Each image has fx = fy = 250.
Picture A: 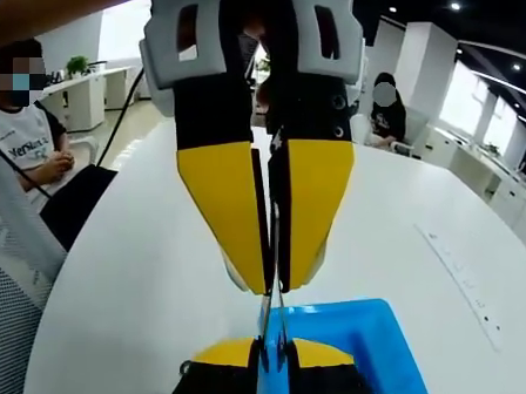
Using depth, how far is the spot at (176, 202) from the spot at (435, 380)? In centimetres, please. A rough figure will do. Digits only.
42

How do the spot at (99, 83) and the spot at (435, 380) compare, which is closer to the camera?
spot at (435, 380)

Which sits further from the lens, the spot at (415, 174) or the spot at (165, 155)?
spot at (415, 174)

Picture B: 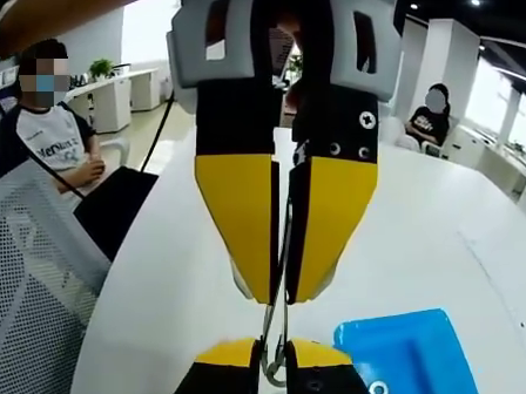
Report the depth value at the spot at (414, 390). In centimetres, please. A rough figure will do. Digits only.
15

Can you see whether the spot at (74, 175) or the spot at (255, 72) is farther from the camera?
spot at (74, 175)

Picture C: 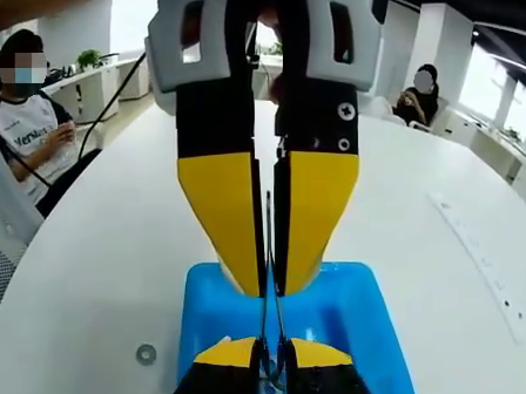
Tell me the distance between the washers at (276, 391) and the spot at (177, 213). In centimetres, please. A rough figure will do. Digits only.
21

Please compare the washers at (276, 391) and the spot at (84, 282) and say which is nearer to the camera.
washers at (276, 391)

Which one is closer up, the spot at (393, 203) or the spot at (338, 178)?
spot at (338, 178)

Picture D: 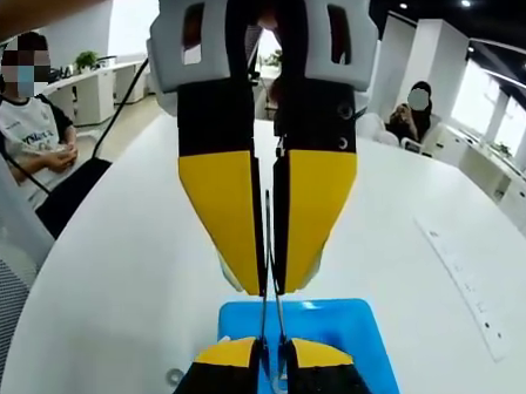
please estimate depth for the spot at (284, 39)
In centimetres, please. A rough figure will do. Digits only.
7

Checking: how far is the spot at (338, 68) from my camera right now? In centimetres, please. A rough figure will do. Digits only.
7

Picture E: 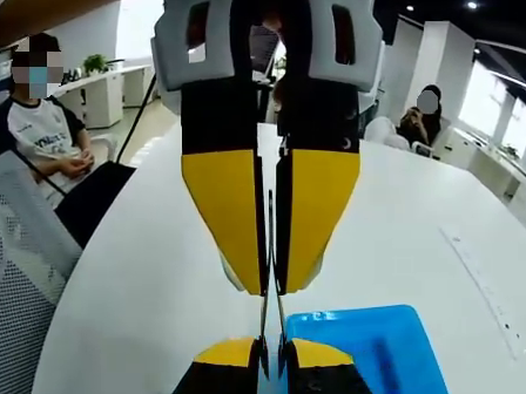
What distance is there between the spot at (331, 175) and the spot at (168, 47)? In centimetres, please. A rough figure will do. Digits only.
7

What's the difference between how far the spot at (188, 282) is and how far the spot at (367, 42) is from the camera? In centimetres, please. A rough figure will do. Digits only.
17

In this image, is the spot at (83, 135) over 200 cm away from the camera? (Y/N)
N.

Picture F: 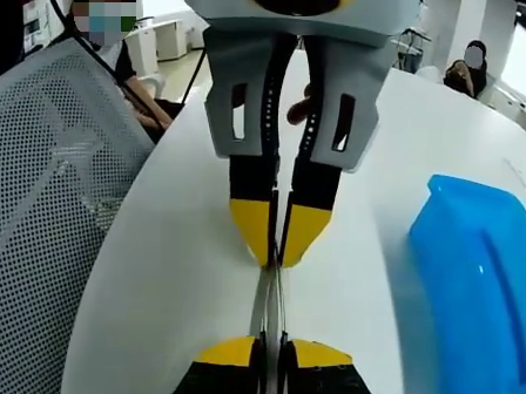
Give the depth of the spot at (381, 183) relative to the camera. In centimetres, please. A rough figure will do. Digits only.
21

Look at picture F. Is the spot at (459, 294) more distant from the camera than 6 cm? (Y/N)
Y.

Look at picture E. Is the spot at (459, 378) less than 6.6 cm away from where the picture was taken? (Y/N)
N.

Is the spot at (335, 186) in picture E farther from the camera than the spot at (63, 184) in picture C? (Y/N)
N.

